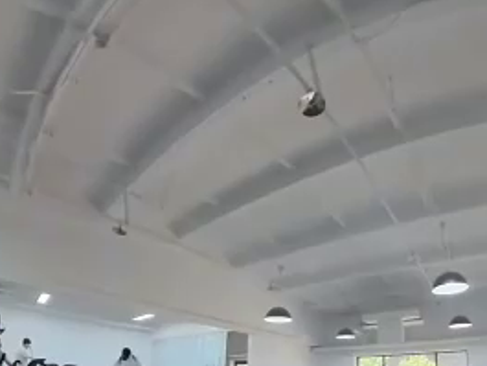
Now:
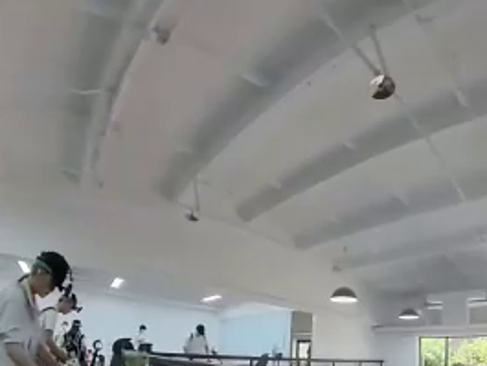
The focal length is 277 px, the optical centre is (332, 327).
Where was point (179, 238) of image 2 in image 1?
[109, 252]
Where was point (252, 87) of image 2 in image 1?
[188, 99]
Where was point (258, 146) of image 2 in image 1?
[192, 159]
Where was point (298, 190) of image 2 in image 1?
[232, 207]
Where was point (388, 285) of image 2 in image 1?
[324, 305]
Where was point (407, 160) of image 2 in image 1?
[341, 181]
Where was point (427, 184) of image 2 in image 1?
[361, 206]
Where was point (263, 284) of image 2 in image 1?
[195, 303]
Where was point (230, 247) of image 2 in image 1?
[161, 264]
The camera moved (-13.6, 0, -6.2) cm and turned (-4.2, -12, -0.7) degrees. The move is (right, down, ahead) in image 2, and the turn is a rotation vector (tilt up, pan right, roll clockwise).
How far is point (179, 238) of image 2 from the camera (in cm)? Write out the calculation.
In image 1: (109, 252)
Lens distortion: too large to triangulate
Depth by eye ≈ 442.4 cm
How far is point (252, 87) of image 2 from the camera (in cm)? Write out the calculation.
In image 1: (188, 99)
Lens distortion: too large to triangulate
Depth by eye ≈ 228.0 cm
